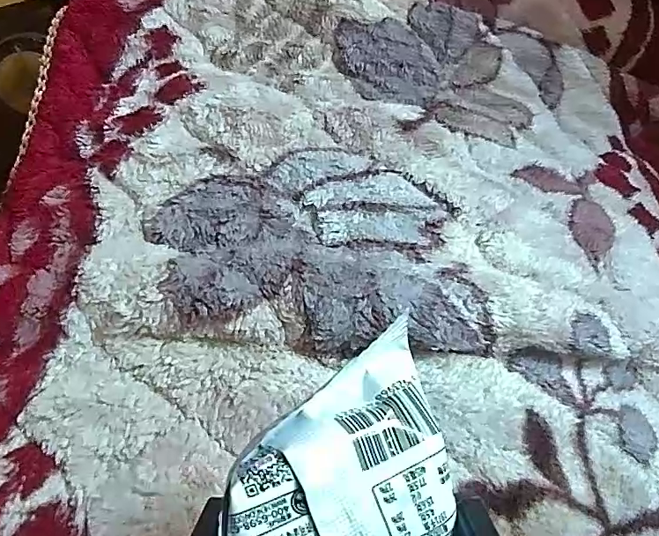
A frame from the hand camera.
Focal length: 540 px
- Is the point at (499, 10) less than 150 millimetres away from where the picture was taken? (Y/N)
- N
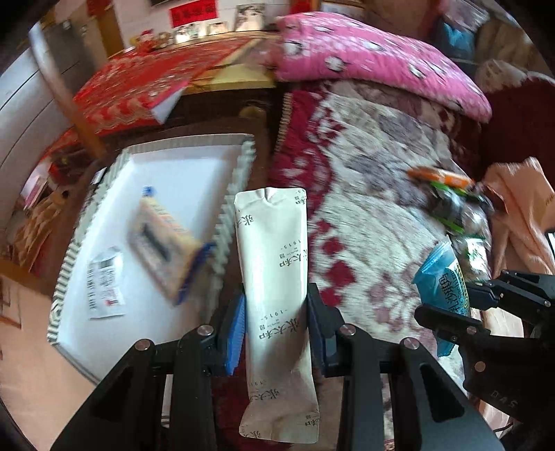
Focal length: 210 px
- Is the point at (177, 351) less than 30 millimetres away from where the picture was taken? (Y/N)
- N
